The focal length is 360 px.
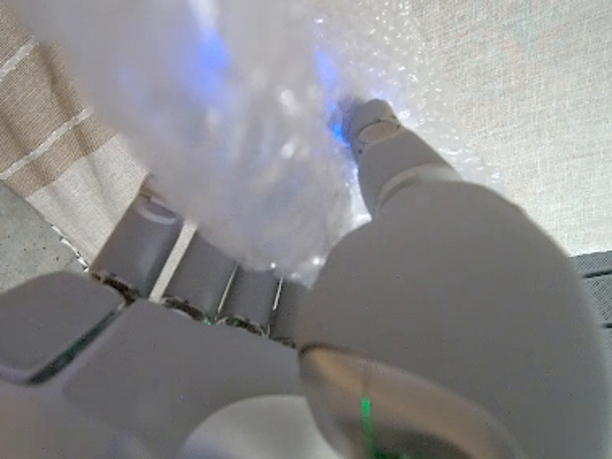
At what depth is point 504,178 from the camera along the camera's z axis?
0.618 metres

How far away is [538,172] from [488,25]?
24.4 cm

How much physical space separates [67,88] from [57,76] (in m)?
0.018

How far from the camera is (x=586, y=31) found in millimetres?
488

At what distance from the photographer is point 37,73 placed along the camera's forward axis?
515mm

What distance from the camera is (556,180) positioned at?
618mm

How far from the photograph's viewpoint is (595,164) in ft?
1.968

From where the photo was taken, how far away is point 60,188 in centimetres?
65.3

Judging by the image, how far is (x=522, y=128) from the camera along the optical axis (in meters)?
0.566

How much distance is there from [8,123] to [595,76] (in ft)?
2.887

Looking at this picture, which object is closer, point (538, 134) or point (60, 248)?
point (538, 134)

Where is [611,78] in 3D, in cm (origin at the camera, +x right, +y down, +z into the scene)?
(39.5, -18.2, 52.2)

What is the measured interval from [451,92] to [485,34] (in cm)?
7.2

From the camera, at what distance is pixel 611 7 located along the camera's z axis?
472 mm

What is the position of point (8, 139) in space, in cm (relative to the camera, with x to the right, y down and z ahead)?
(-52.3, -14.6, 58.2)

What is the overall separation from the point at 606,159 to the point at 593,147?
3.2cm

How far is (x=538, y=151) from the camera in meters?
0.588

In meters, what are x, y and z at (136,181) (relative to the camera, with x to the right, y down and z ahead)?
(-0.324, -0.083, 0.653)

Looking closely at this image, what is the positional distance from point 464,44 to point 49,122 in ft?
2.098
